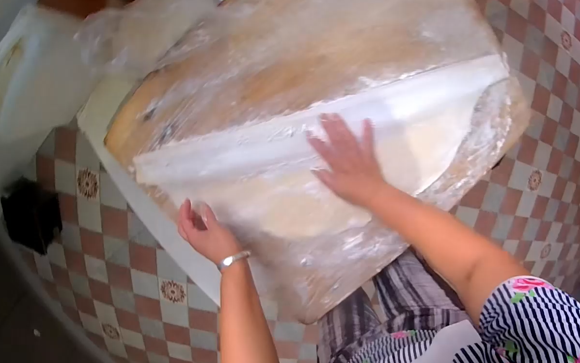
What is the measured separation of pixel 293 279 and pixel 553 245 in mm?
1943

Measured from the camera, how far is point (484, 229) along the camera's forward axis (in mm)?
1268

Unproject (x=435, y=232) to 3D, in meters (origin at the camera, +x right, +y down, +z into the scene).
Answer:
(0.202, 0.075, 0.381)

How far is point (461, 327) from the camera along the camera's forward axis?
234 millimetres

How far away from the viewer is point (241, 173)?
511mm

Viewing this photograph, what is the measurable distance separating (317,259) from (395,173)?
227mm

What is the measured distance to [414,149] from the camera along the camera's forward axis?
0.520 m

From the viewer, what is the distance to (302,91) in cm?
48.2

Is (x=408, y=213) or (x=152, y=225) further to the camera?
(x=152, y=225)

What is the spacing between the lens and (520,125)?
1.740 ft

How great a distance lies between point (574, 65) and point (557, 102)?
35.2cm

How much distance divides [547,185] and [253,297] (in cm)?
174.0

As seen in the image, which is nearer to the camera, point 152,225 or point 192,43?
point 192,43

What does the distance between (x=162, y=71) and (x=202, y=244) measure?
0.965ft

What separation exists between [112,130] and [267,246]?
0.382 m

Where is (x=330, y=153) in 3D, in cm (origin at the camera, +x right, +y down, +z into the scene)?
(6.8, -4.7, 49.2)

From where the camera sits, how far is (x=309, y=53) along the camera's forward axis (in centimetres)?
46.6

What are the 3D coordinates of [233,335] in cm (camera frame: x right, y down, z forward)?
(-9.3, 22.4, 39.5)

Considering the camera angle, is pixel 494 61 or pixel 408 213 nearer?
pixel 408 213

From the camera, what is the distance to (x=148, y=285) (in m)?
1.215

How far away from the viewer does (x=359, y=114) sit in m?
0.484
